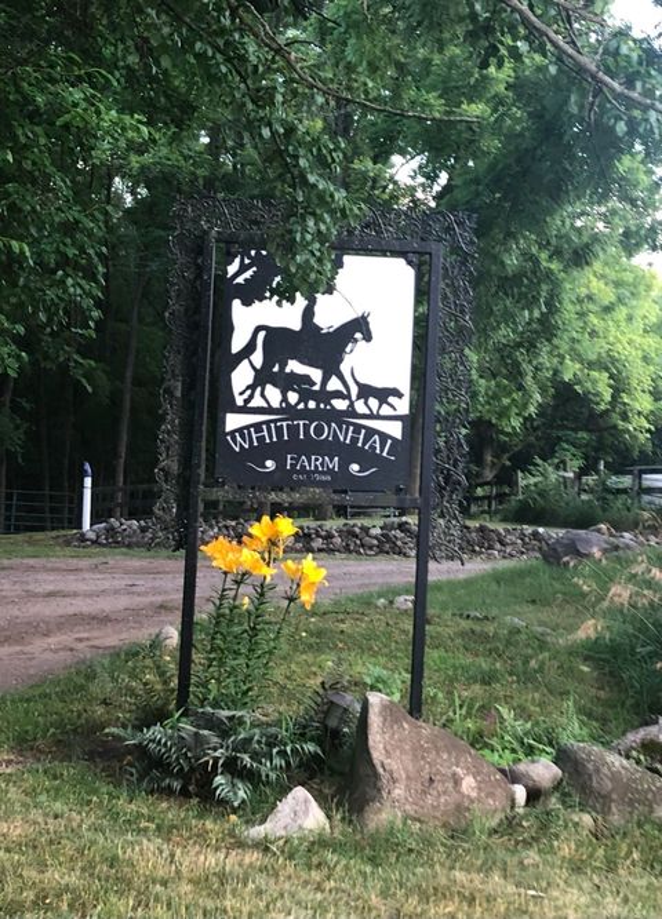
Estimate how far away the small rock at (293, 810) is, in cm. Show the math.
Edge pixels: (244, 834), (330, 825)
Actual size: about 32.7 cm
Apparent size = sqrt((330 - 244)^2 + (834 - 825)^2) = 86 px
Focal length: about 920 px
Distance from the camera = focal length * actual size / apparent size = 920 * 32.7 / 86 = 349.8 cm
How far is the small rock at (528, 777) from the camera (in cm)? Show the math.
Edge pixels: (499, 770), (561, 770)
Actual size: about 27.5 cm
Apparent size = 561 - 499 = 62 px
Distance from the camera = focal length * actual size / apparent size = 920 * 27.5 / 62 = 408.1 cm
